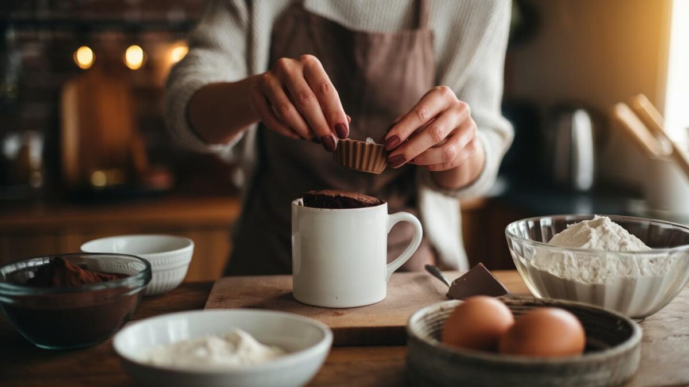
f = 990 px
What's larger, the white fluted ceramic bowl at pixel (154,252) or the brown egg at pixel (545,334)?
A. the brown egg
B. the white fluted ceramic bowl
B. the white fluted ceramic bowl

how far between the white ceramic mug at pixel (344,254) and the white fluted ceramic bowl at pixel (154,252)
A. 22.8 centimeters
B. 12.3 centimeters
A. 22.8 centimeters

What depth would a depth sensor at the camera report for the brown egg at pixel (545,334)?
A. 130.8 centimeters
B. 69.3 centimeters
B. 69.3 centimeters

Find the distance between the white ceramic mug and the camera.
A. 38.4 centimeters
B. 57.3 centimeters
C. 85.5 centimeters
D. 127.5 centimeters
C. 85.5 centimeters

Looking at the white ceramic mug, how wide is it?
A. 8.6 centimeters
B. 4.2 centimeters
A. 8.6 centimeters

